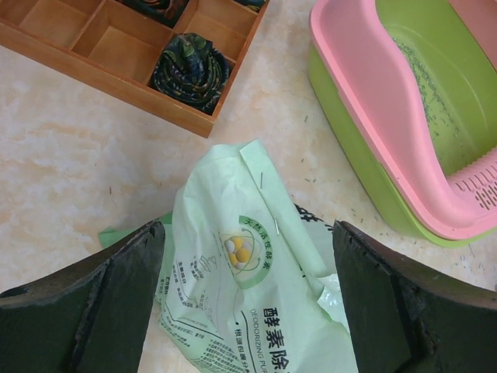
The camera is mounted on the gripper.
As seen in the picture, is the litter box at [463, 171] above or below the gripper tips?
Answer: Above.
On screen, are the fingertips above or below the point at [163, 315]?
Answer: Above.
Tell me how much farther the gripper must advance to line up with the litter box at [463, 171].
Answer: 20.7cm.
